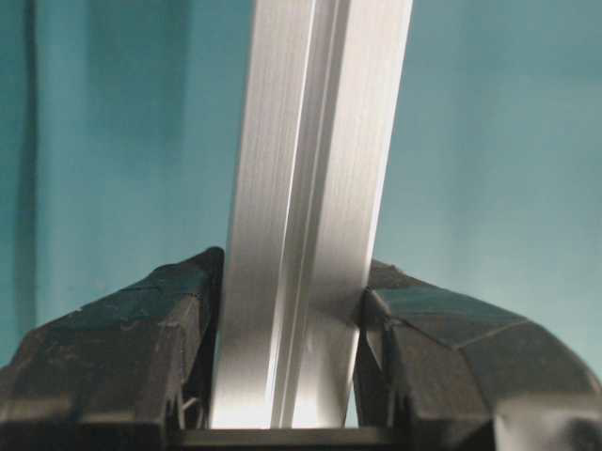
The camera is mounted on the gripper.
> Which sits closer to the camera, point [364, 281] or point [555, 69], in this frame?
Point [364, 281]
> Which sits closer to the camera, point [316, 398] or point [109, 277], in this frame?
Point [316, 398]
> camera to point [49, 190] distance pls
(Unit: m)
0.366 m
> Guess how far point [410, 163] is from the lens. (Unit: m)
0.368 m
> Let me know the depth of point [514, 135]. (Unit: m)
0.368 m
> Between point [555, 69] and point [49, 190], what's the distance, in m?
0.318 m
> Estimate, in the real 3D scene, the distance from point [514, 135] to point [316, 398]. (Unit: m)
0.291 m
